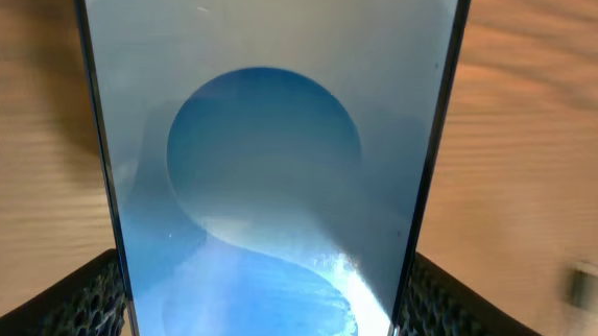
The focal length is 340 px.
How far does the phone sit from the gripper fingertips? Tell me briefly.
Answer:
57 millimeters.
